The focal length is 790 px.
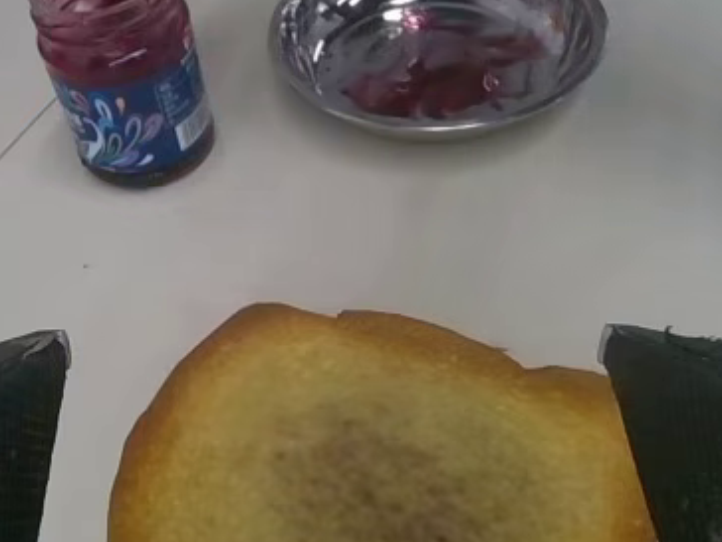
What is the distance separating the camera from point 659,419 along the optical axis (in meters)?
0.09

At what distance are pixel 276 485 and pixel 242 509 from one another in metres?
0.01

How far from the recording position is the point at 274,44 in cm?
34.2

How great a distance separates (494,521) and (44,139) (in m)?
0.25

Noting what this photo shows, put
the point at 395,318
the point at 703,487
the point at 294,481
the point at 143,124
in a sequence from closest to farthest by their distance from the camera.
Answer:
the point at 703,487, the point at 294,481, the point at 395,318, the point at 143,124

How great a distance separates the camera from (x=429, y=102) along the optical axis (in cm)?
34.0

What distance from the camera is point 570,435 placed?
0.711ft

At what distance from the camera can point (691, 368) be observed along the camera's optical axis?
0.09 metres

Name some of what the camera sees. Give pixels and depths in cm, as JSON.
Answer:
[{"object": "jam", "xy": [106, 14], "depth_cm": 25.9}]

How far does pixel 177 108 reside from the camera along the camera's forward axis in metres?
0.29

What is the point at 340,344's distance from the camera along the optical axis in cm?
23.9

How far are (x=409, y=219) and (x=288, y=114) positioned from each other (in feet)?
0.27

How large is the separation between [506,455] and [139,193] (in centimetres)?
18.1

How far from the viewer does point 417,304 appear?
274 millimetres

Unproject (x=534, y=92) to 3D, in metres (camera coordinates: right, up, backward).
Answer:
(0.070, 0.073, -0.338)

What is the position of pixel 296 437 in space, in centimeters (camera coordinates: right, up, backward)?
(-1.9, -4.7, -22.0)

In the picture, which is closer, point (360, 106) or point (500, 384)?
point (500, 384)

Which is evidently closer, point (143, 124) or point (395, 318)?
point (395, 318)
